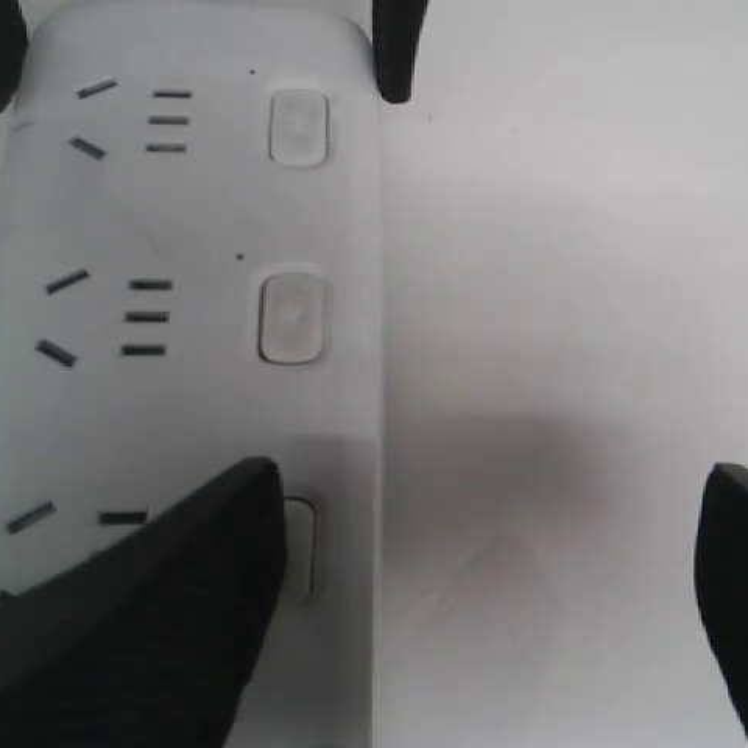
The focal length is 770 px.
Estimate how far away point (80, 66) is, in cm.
14.9
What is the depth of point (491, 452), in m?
0.159
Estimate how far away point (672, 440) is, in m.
0.164
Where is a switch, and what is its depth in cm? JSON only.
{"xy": [301, 547], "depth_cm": 12.3}
